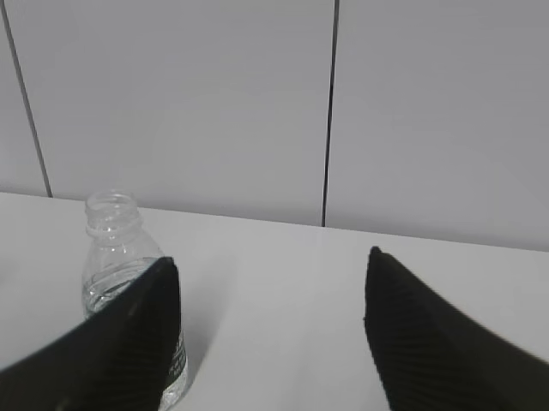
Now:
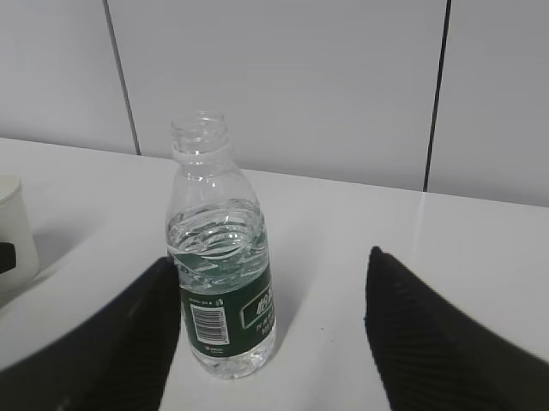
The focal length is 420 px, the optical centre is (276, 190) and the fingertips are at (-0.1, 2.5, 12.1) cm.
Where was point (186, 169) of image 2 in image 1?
[99, 243]
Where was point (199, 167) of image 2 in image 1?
[111, 240]
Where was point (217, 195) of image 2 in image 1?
[128, 258]
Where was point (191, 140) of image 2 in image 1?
[104, 219]
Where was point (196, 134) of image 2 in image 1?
[109, 214]
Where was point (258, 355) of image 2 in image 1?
[172, 393]
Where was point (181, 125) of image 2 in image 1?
[95, 206]
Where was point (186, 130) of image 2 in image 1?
[100, 211]
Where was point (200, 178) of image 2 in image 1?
[112, 249]
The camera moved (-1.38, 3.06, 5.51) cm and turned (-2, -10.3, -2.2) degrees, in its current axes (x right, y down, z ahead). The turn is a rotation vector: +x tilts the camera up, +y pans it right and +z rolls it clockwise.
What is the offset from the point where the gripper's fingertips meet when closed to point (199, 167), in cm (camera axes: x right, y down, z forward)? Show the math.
Same point in image 1: (111, 240)
Lens distortion: small
Without the rotation = (111, 240) rotated by (2, 10.3, 2.2) degrees = (192, 218)
Parallax in y = 218 - 167 = 51 px
Pixels from centre = 218 - 190 = 28 px
Depth = (focal length * move down - pixels from centre * move ahead) / parallax = (420 * 3.06 - 28 * 5.51) / 51 = (1285.2 - 154.28) / 51 = 1130.92 / 51 = 22.2 cm
Right of the camera = (x - centre x) * depth / focal length = (199 - 276) * 22.2 / 420 = -4.1 cm
Down from the camera = (y - centre y) * depth / focal length = (167 - 190) * 22.2 / 420 = -1.2 cm
From the fingertips = (right, down, depth) - fingertips = (-4.1, -1.2, 22.2) - (-0.1, 2.5, 12.1) = (-4.0, -3.7, 10.1) cm
Would the fingertips close on that exact spot? no
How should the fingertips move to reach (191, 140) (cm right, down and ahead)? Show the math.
Same point in image 1: (104, 219)
Lens distortion: small
Without the rotation = (104, 219) rotated by (2, 10.3, 2.2) degrees = (186, 198)
Parallax in y = 198 - 140 = 58 px
Pixels from centre = 198 - 190 = 8 px
Depth = (focal length * move down - pixels from centre * move ahead) / parallax = (420 * 3.06 - 8 * 5.51) / 58 = (1285.2 - 44.08) / 58 = 1241.12 / 58 = 21.4 cm
Right of the camera = (x - centre x) * depth / focal length = (191 - 276) * 21.4 / 420 = -4.3 cm
Down from the camera = (y - centre y) * depth / focal length = (140 - 190) * 21.4 / 420 = -2.5 cm
From the fingertips = (right, down, depth) - fingertips = (-4.3, -2.5, 21.4) - (-0.1, 2.5, 12.1) = (-4.2, -5.0, 9.3) cm
Would the fingertips close on that exact spot? no
